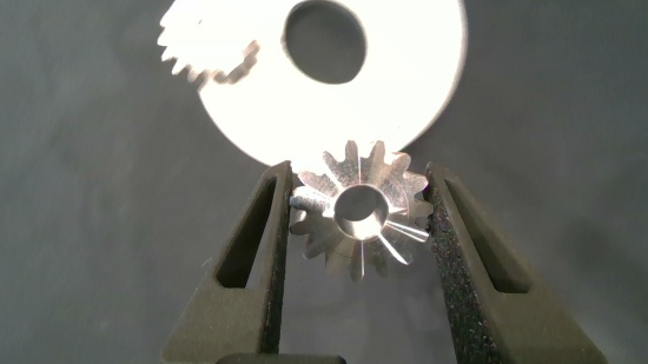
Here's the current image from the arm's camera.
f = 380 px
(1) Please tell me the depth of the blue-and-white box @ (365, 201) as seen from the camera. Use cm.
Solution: I can't answer that: there isn't a blue-and-white box in the photo.
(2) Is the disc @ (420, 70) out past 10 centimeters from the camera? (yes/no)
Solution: yes
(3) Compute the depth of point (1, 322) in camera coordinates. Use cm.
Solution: ~21.1 centimeters
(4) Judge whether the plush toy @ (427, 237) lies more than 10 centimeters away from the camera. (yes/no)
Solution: I don't see a plush toy.
